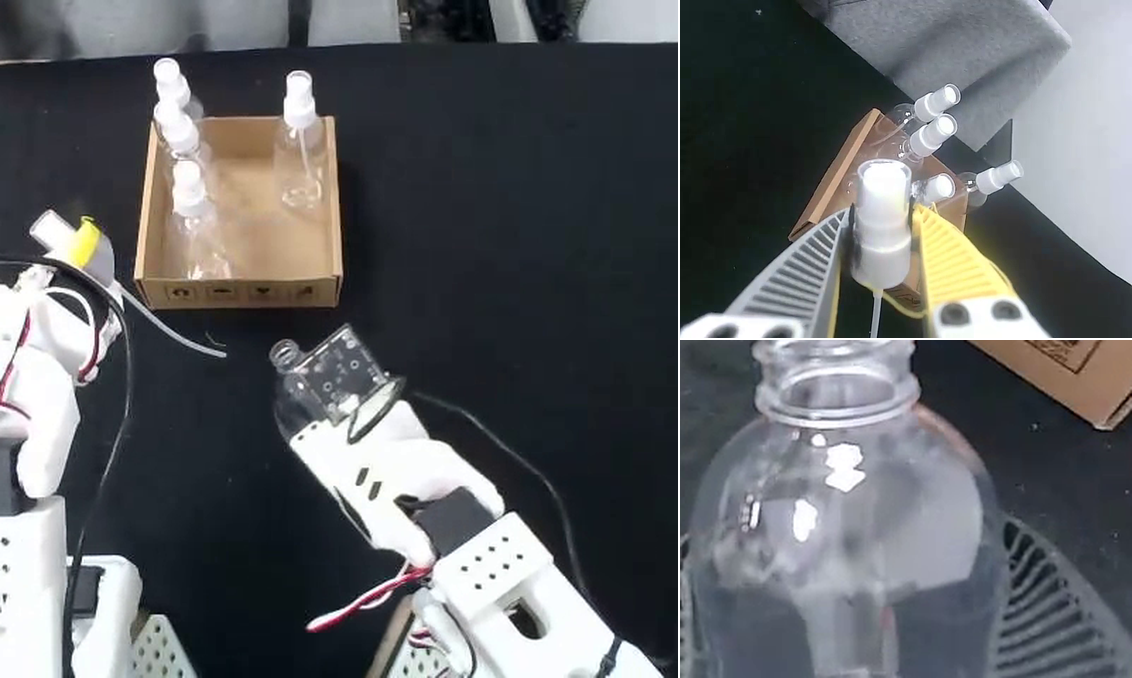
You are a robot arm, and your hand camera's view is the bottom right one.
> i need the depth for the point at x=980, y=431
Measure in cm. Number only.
19.8
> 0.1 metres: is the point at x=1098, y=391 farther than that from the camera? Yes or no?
Yes
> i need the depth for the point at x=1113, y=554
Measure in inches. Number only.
7.6
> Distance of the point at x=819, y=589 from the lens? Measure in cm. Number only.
10.8
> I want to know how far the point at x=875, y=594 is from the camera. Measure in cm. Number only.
10.8
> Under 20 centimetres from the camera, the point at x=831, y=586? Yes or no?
Yes
